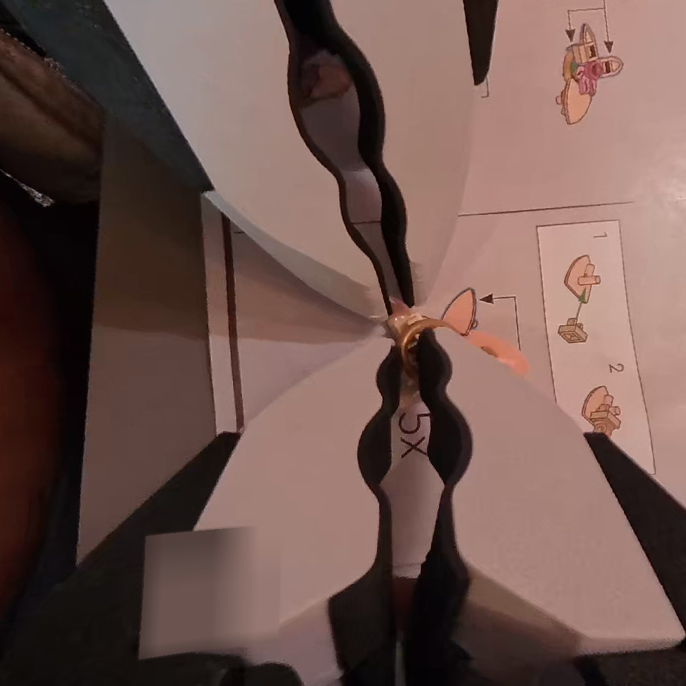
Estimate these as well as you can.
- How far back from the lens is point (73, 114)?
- Roughly 26.1 centimetres.
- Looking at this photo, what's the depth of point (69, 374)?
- It's roughly 20.4 centimetres from the lens.
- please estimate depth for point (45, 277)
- Maybe 22.0 centimetres.
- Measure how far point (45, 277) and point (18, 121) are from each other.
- It comes to 7.3 centimetres.
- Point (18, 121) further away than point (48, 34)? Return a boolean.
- true
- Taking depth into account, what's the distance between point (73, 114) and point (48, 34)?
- ~17.5 centimetres
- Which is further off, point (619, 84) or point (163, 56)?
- Farther: point (619, 84)
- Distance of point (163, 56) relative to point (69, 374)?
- approx 13.0 centimetres
